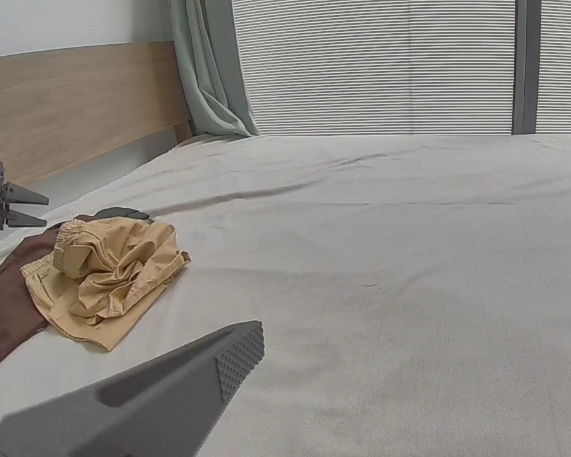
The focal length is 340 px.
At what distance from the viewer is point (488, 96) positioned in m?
1.202

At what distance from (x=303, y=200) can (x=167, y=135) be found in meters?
1.110

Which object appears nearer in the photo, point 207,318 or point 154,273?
point 207,318

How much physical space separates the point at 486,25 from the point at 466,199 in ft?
3.109

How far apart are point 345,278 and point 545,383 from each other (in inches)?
13.45

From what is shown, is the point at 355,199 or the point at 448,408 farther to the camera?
the point at 355,199

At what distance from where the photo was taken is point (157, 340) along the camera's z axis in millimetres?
538

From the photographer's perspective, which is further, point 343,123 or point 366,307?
point 343,123

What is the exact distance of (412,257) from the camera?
57.7cm

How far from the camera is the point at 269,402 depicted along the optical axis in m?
0.406

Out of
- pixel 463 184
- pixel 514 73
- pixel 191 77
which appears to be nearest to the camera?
pixel 463 184

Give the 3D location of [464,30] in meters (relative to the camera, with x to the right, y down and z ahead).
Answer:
(0.709, -0.835, 1.111)

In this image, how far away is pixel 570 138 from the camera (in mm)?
955

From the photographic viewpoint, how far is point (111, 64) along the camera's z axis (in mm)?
1257

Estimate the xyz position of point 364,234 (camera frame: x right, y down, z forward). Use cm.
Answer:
(15.7, 1.4, 67.9)

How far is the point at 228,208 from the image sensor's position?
2.977 ft

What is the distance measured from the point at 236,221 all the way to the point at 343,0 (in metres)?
1.079

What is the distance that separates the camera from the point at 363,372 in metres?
0.404

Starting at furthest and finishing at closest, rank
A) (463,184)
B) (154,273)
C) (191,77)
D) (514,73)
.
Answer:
(191,77) → (514,73) → (463,184) → (154,273)

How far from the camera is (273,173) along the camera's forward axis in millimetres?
1094

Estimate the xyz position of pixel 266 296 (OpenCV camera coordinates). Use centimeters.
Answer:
(-3.4, 11.0, 58.0)

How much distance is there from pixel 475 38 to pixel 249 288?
4.347 ft

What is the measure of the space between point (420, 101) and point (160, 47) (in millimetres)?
1229
